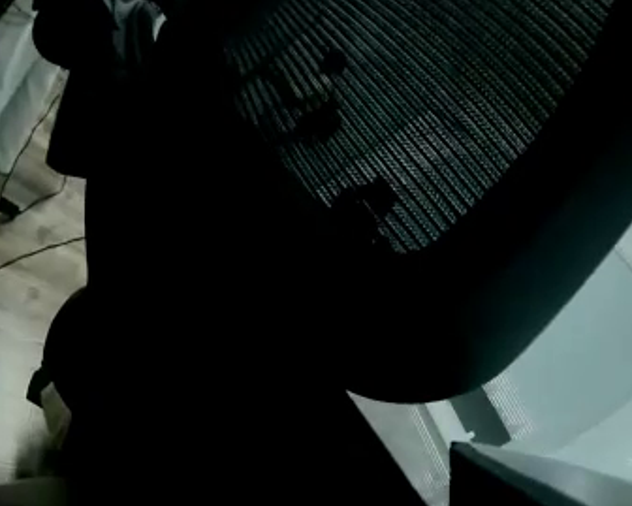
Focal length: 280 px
The depth of the point at (452, 429) is 1.4 meters.
From the point at (452, 429) to the point at (550, 363) it is 0.8 meters.
Seen from the camera, the point at (439, 495) lies at a depth of 1.2 meters.
Of the point at (550, 435) and the point at (550, 363), the shallower in depth is the point at (550, 435).
